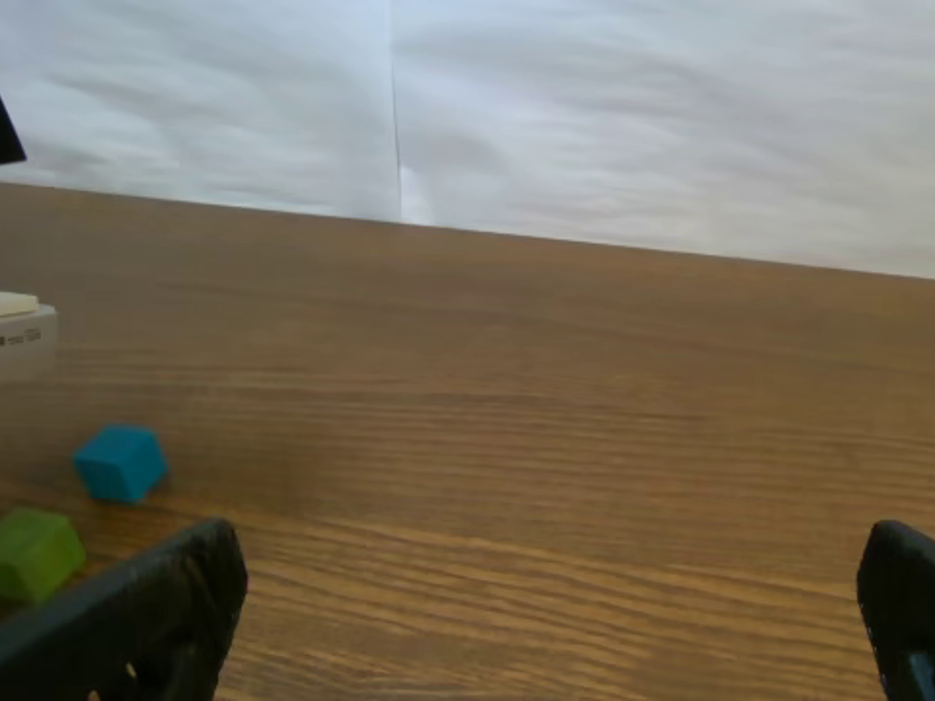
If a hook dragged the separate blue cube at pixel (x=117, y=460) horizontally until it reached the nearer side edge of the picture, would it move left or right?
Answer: left
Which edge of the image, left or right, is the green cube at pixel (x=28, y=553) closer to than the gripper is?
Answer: left
